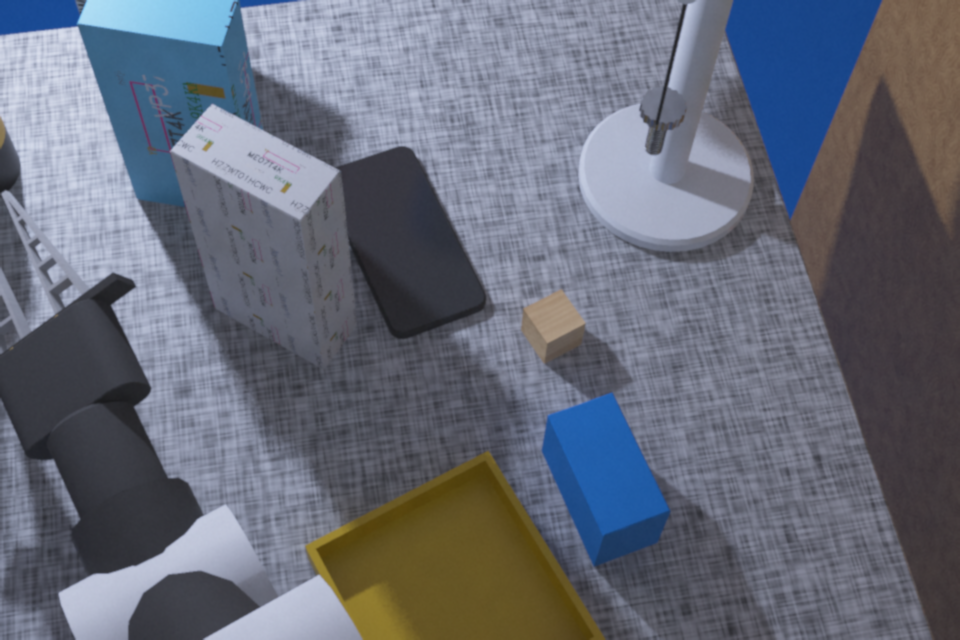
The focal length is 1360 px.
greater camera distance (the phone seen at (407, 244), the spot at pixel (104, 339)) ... The phone seen at (407, 244)
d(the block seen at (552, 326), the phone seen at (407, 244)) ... 12 centimetres
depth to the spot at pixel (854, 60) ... 218 centimetres
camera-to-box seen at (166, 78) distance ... 83 centimetres
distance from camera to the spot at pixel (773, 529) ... 85 centimetres
